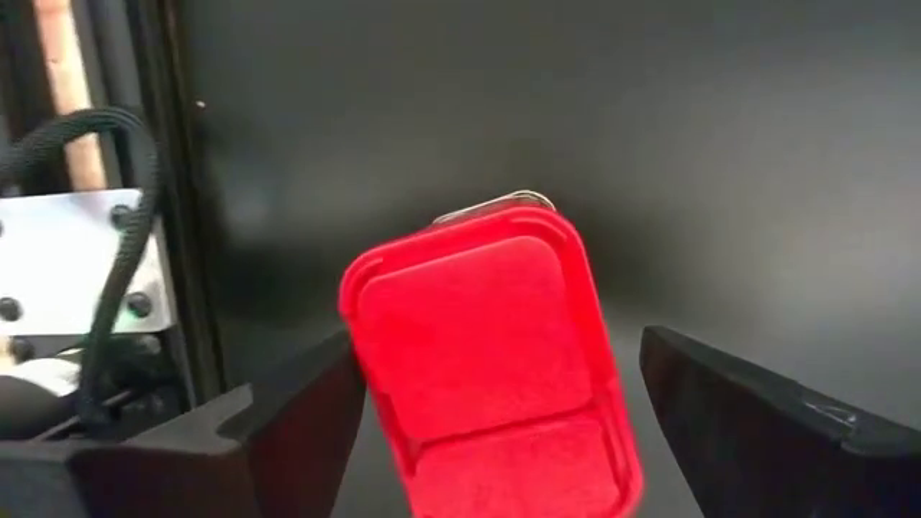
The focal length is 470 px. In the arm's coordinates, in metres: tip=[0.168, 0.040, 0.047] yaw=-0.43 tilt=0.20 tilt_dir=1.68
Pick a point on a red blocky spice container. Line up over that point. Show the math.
Red blocky spice container: pixel (471, 310)
Spot straight below the gripper: (507, 344)
Offset right in the image ≈ -0.005 m
Offset up in the image ≈ 0.014 m
Image right, in the arm's axes = (cos(yaw), sin(yaw)) = (cos(-0.43), sin(-0.43)) = (0.909, -0.417)
Image up, in the arm's axes = (-sin(yaw), cos(yaw)) = (0.417, 0.909)
Move = offset right × image right + offset up × image up = -0.005 × (0.909, -0.417) + 0.014 × (0.417, 0.909) = (0.001, 0.015) m
New position = tip + move = (0.168, 0.040) + (0.001, 0.015) = (0.169, 0.055) m
Distance to move = √(0.001² + 0.015²) = 0.015 m
Lined up to begin with (within 0.02 m)? 0.015 < 0.02, so yes
